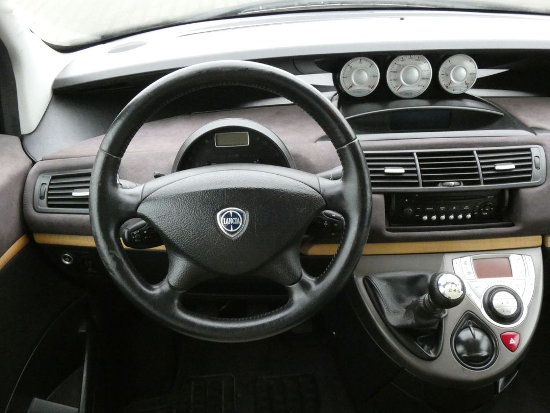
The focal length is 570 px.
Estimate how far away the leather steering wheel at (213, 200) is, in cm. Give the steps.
Edges: (88, 202), (371, 202)
Real size ≈ 39.8 cm
Apparent size = 371 - 88 = 283 px
Depth = focal length * real size / apparent size = 570 * 39.8 / 283 = 80.2 cm
